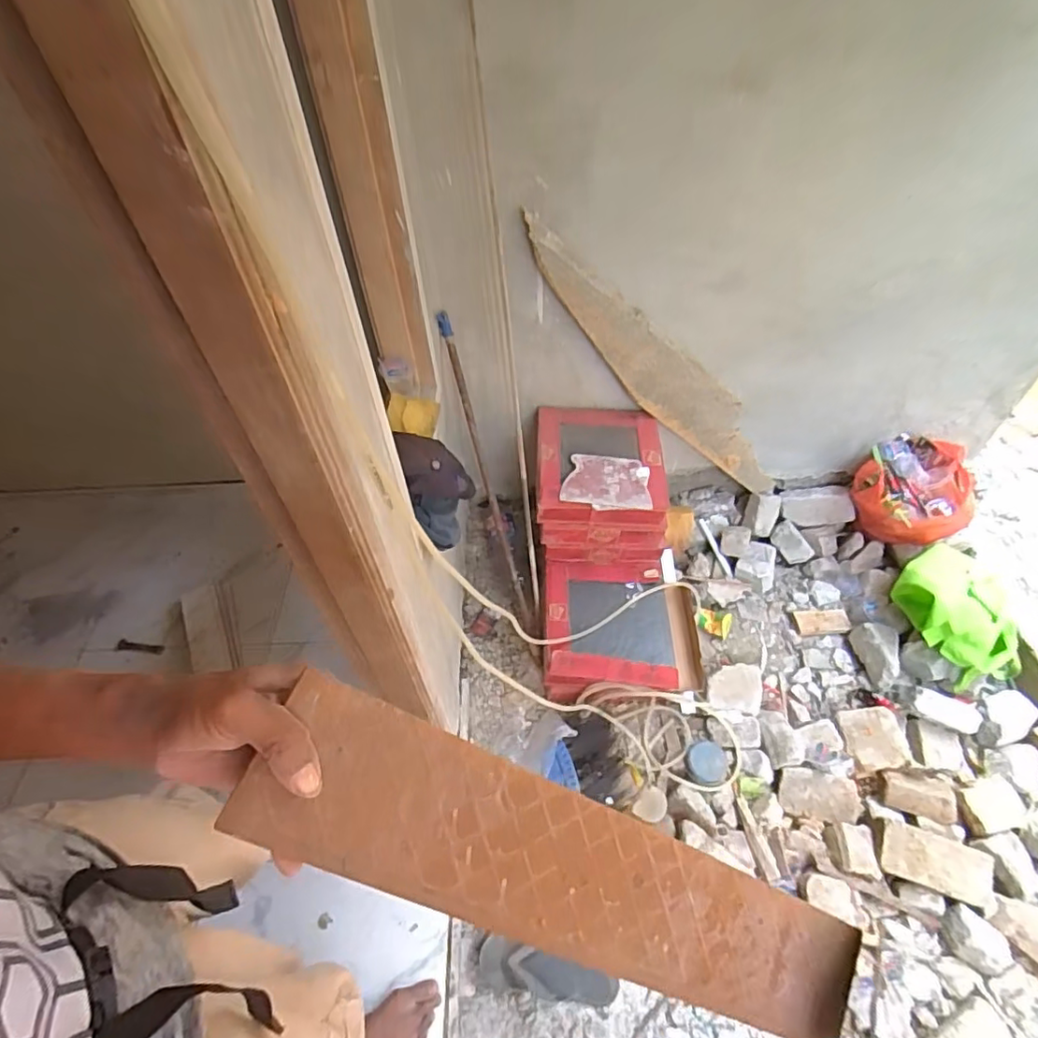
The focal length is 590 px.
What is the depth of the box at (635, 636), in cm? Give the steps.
Opposite edges: (543, 628), (696, 628)
Real span: about 38.6 cm
Apparent span = 696 - 543 = 153 px
Distance = focal length * real span / apparent span = 590 * 38.6 / 153 = 148.8 cm
